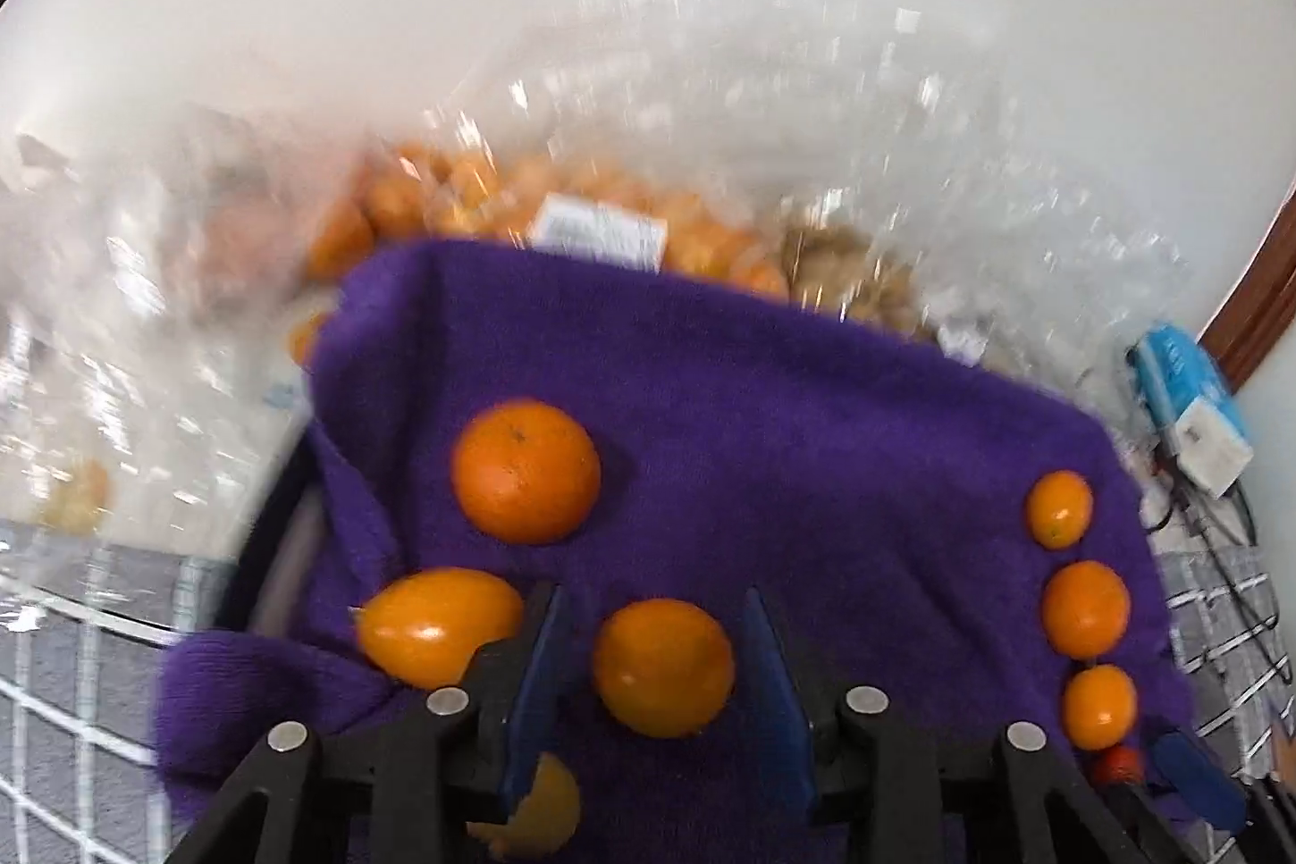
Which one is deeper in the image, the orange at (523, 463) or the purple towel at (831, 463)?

The purple towel

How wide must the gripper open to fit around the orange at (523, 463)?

About 0.041 m

